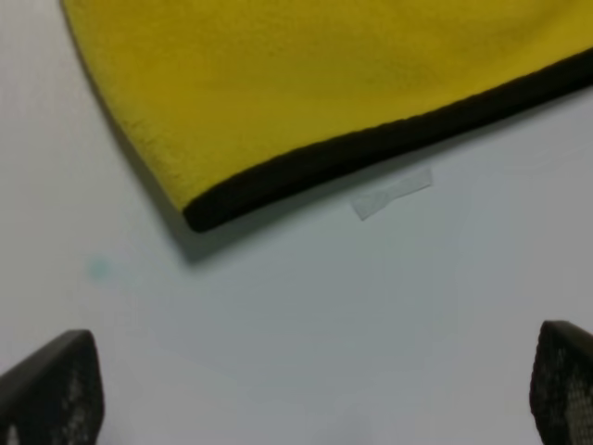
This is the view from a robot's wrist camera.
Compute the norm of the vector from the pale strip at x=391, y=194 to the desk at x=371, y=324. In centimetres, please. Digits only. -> 5.4
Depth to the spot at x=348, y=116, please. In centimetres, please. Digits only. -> 19.6
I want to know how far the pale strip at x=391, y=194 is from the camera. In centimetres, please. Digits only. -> 23.0
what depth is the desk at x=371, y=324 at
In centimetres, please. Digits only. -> 22.9
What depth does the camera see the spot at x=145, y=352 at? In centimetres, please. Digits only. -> 19.6
